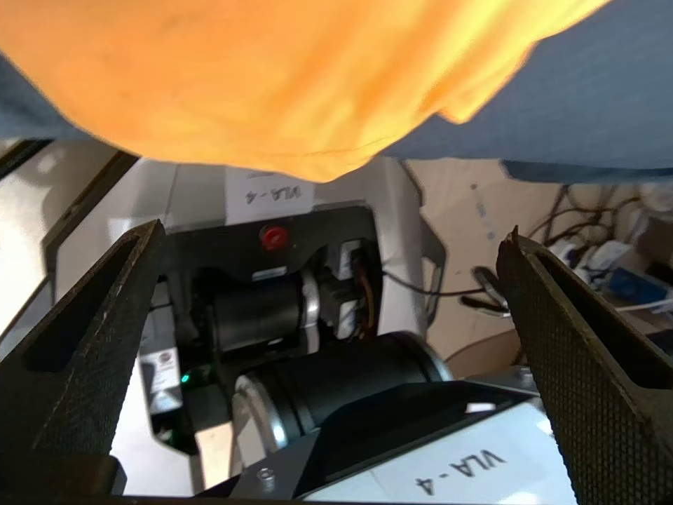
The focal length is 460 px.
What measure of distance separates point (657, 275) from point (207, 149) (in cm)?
139.6

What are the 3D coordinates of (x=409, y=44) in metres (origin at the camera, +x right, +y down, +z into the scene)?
(0.019, -0.057, 0.128)

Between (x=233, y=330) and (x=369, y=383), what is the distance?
0.25 m

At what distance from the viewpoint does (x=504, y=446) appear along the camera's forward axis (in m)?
0.31

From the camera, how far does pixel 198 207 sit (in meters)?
0.45

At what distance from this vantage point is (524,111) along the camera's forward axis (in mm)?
199

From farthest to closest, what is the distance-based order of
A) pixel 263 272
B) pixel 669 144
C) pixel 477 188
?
1. pixel 477 188
2. pixel 263 272
3. pixel 669 144

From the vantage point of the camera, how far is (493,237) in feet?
3.37

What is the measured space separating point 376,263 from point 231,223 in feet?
0.70

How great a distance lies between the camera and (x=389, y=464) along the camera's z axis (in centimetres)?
28.8

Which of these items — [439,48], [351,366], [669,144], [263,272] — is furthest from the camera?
[263,272]

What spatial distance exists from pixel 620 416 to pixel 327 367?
31.0 cm

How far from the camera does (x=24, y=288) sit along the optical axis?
0.61 metres

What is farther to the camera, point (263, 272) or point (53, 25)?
point (263, 272)

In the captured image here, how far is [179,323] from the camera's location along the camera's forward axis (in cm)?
54.8

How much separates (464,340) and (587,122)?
0.98m

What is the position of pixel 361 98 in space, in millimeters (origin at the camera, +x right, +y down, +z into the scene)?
(7, -46, 138)

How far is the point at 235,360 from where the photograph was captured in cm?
59.2

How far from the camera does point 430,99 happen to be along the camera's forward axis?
0.478 feet

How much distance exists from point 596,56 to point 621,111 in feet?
0.17

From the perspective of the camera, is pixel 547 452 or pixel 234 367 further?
pixel 234 367

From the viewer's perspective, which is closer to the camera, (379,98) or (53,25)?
(53,25)

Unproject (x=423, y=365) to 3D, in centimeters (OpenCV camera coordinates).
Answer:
(7.2, 9.6, 39.6)
